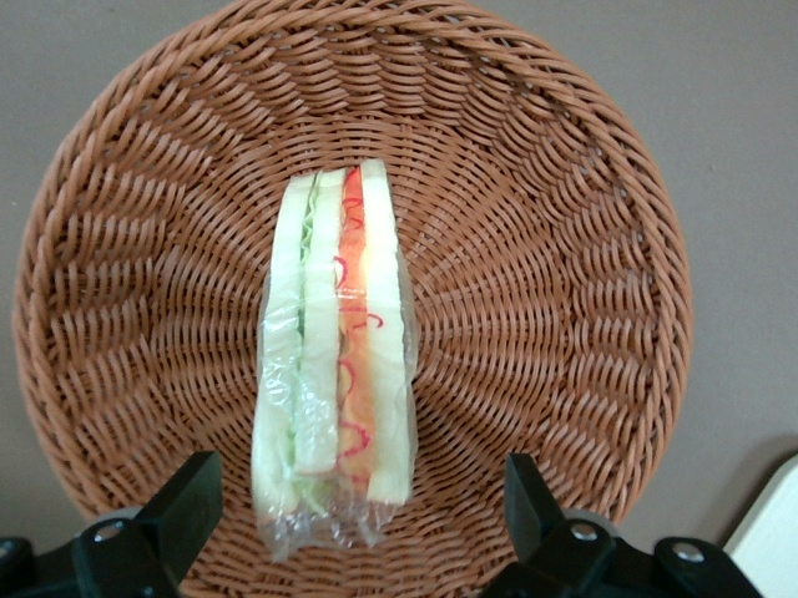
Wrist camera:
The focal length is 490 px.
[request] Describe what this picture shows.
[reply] A sandwich in clear plastic wrapping lies in a brown woven basket on a grey surface, with two black gripper fingers at the bottom and part of a white object in the lower right corner.
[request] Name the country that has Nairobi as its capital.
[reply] Nairobi is the capital of Kenya.
[request] How close are the fingertips to the sandwich at 333,361, distance-wise?
[reply] 3.6 cm
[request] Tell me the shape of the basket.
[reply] The basket is round.
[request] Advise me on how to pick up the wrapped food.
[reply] Grip it gently by its two long sides so that the soft bread isn't squashed.
